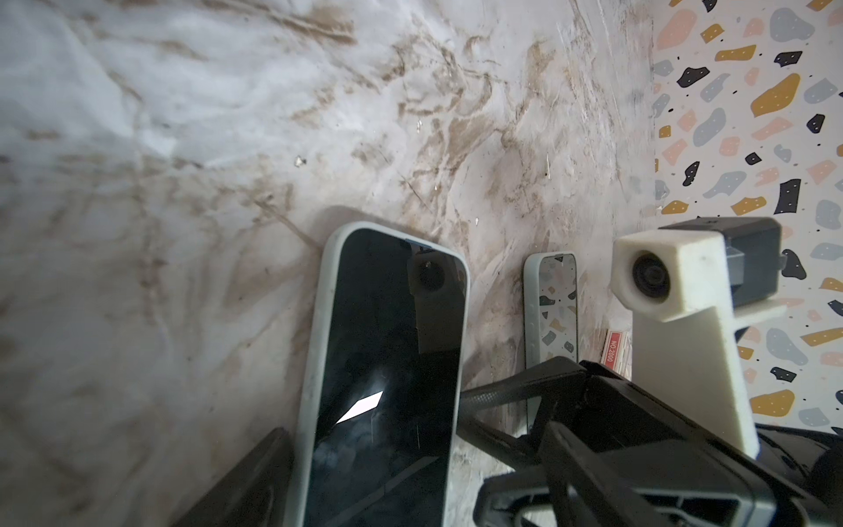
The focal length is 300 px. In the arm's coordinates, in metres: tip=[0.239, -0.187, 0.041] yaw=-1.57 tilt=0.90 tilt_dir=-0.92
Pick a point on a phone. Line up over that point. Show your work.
Phone: pixel (384, 361)
Spot straight below the gripper: (377, 420)
Gap right in the picture ≈ 0.003 m
Gap up in the picture ≈ 0.020 m
Picture right, in the arm's axes = (cos(yaw), sin(yaw)) = (cos(-1.57), sin(-1.57)) = (0.001, -1.000)
Picture up, in the arm's axes = (-sin(yaw), cos(yaw)) = (1.000, 0.001)
Move = gap right × picture right + gap up × picture up = 0.003 × (0.001, -1.000) + 0.020 × (1.000, 0.001) = (0.020, -0.003) m
New position = tip + move = (0.239, -0.187) + (0.020, -0.003) = (0.259, -0.190) m
Distance to move = √(0.020² + (-0.003)²) = 0.02022 m
Lined up before the move (within 0.02 m)? 0.02022 ≥ 0.02, so no
